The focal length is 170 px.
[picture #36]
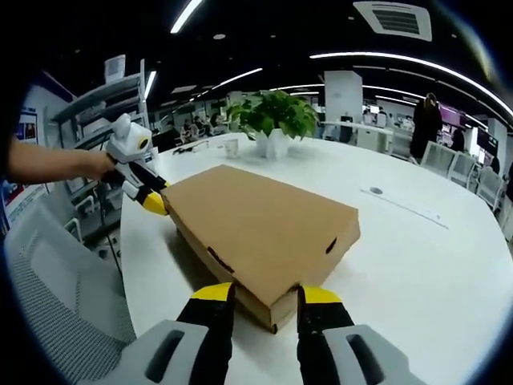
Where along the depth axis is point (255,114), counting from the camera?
57.7cm

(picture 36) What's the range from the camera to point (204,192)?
23.7cm

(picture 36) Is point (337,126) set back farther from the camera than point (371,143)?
Yes

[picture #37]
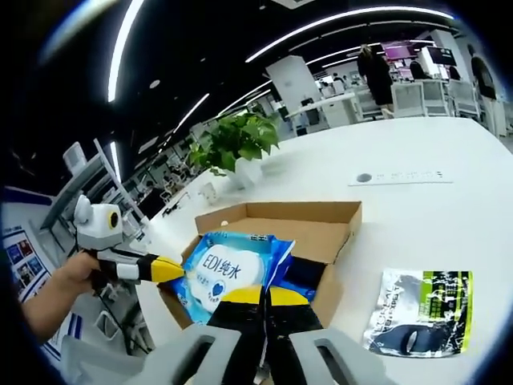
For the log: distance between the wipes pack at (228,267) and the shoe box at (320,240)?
13.6cm

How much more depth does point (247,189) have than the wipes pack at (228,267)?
51.8cm

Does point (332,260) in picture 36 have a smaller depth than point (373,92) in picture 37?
Yes

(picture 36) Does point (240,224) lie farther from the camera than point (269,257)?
Yes

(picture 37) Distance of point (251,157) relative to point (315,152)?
28.2cm

